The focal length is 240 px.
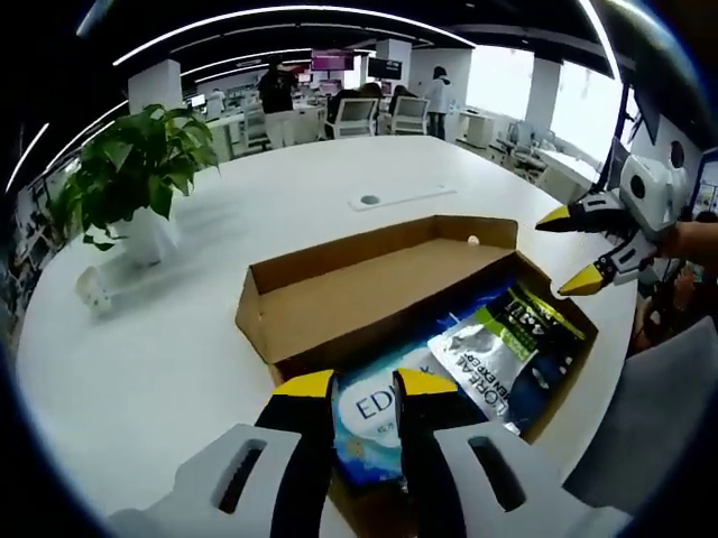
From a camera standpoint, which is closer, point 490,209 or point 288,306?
point 288,306

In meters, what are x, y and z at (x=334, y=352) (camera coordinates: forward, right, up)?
(0.174, -0.025, -0.066)

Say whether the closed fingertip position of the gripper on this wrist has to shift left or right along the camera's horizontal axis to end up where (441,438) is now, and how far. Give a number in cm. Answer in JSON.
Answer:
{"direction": "right", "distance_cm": 2.4}

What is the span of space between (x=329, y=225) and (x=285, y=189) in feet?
0.68

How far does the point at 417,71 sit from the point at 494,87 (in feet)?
7.34

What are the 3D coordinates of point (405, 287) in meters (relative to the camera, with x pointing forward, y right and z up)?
(0.225, 0.037, -0.019)

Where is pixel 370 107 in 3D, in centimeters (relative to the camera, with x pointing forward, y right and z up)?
(219.4, 4.0, 176.9)

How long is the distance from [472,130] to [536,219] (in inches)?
187.02

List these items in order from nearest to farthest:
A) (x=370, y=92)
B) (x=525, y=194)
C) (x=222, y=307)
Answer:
(x=222, y=307), (x=525, y=194), (x=370, y=92)

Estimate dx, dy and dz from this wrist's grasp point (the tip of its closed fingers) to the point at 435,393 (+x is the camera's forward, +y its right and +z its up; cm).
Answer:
(-4.3, 3.0, 0.0)

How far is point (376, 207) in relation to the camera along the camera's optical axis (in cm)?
47.8

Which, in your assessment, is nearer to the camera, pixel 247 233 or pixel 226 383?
pixel 226 383

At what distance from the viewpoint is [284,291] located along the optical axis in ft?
0.90

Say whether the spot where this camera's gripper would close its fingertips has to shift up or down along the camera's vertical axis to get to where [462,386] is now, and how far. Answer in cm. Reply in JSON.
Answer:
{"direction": "down", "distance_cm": 4.5}

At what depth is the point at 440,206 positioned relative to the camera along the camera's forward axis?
499mm

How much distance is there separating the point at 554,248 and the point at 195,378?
2.253 feet

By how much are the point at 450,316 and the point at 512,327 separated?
0.222ft

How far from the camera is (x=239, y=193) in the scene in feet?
1.76

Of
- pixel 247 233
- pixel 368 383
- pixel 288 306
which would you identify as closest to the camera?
pixel 368 383

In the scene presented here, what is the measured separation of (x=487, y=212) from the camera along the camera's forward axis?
49.7 cm

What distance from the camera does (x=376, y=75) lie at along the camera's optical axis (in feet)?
9.31

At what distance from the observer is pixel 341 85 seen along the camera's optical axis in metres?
2.62

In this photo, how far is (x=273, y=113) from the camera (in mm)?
2092

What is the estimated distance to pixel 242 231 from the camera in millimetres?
411

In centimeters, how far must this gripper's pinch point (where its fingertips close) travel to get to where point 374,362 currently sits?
8.6

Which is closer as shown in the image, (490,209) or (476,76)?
(490,209)

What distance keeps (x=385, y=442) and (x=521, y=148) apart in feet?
14.04
